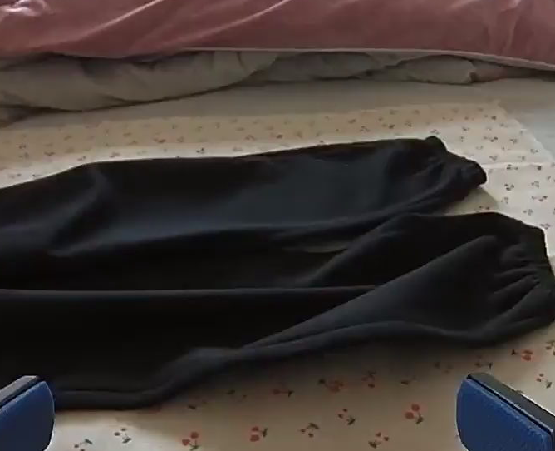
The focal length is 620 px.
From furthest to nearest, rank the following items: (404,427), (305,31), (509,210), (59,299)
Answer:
(305,31)
(509,210)
(59,299)
(404,427)

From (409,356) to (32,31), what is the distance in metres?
0.73

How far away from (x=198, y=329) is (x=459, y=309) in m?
0.20

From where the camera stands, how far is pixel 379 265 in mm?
527

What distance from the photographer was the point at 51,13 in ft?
2.83

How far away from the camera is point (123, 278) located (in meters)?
0.53

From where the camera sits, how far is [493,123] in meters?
0.81

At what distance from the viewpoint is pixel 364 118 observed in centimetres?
84.7

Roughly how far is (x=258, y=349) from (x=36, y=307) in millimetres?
184

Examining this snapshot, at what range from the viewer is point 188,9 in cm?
88.7

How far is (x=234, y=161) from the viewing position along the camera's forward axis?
691 millimetres

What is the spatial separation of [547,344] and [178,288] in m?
0.31

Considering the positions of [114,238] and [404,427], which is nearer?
[404,427]

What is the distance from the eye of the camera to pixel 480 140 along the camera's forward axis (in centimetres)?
77.6

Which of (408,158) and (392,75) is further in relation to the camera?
(392,75)

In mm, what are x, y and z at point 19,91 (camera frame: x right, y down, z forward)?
(-392, -204, 870)

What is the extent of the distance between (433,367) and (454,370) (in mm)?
17

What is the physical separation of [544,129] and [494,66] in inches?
8.13

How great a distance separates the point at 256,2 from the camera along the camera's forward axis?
89.8 cm

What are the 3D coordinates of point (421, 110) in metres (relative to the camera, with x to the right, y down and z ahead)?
(0.207, -0.165, 0.859)

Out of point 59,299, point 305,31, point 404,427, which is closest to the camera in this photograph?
point 404,427

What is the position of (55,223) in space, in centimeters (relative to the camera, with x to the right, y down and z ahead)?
(-21.2, -0.2, 56.5)
